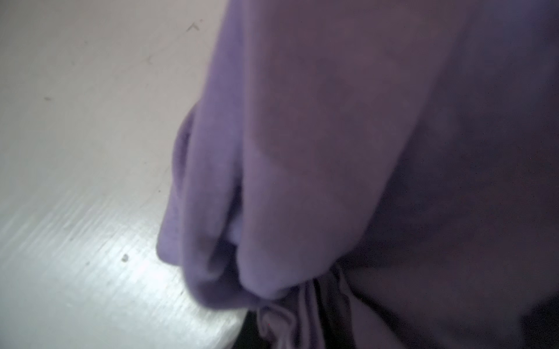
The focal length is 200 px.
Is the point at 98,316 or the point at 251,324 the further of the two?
the point at 98,316

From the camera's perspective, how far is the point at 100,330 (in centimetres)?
8.7

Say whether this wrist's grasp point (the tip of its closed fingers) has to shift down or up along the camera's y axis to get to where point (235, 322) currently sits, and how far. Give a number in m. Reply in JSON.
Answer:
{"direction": "down", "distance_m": 0.021}

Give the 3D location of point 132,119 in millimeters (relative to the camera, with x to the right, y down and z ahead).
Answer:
(-69, -22, 89)

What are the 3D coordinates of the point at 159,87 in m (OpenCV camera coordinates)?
(-0.058, -0.036, 0.091)

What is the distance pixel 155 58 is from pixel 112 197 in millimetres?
63

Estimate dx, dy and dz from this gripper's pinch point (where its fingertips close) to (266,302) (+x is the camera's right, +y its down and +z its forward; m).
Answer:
(-0.005, -0.005, -0.023)

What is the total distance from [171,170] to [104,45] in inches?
2.30

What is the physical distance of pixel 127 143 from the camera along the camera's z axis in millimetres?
88

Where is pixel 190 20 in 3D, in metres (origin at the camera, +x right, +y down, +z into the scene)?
(-0.045, -0.067, 0.094)

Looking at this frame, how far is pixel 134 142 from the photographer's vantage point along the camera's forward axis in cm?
8.9

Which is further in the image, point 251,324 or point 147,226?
point 147,226

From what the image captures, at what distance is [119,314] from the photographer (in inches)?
3.46

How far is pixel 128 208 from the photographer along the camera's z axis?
0.290 feet

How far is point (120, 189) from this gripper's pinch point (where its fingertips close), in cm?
8.4

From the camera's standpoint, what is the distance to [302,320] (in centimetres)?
6.4

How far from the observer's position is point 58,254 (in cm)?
8.3

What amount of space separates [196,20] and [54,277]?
0.124 metres

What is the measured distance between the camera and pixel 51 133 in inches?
3.25

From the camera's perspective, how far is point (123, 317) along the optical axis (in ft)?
0.289

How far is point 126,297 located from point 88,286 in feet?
0.052

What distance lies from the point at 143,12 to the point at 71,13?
28 mm

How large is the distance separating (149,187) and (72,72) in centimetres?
5.5
